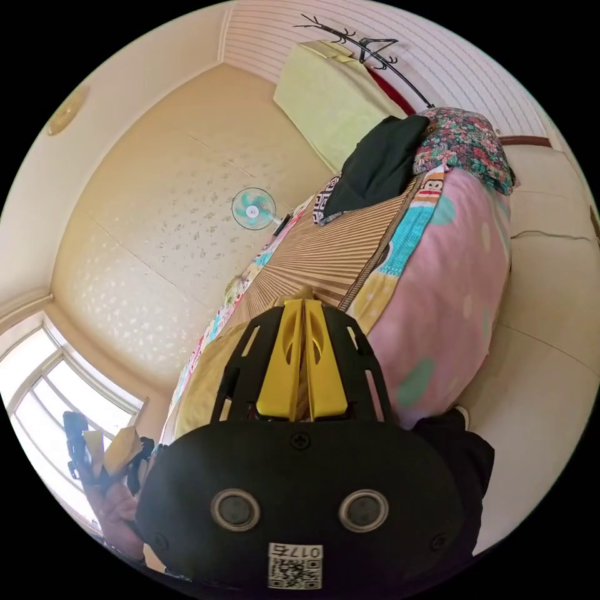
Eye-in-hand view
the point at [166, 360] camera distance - 149.8 cm
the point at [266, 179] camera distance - 134.7 cm
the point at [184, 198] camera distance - 117.5 cm
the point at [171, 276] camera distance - 133.3 cm
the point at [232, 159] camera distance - 119.1 cm
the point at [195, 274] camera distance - 140.9 cm
